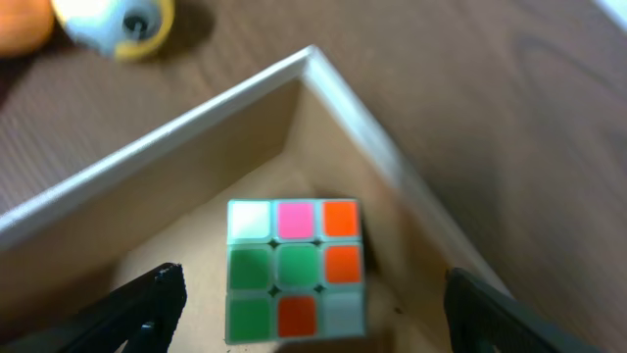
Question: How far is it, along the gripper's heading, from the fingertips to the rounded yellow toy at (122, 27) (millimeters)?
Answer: About 109 mm

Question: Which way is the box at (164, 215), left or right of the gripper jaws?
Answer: Left

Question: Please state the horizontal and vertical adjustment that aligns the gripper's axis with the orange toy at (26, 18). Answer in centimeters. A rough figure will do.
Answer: Left by 15 cm, up by 8 cm

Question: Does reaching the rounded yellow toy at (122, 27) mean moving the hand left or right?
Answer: Left

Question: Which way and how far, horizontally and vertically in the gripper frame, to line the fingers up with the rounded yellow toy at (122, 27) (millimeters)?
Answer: Left by 99 mm, up by 73 mm

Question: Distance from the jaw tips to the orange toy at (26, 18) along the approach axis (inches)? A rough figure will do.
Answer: About 4 in

